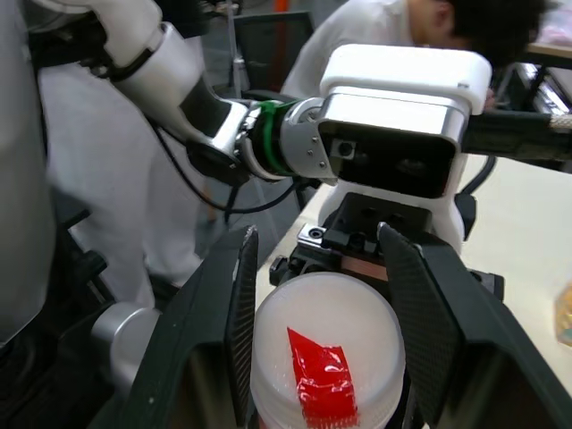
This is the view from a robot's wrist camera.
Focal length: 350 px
what is distance of the white cap at pixel (299, 308) to the camera
Use centimetres. No need to be exact.
10 cm

Quick one: depth of the point at (442, 144) (centimetres)? No need to be exact.
10 cm

Measure how much further back the point at (276, 175) is relative to the point at (471, 68). Use centimetres. No need to be exact.
21 cm

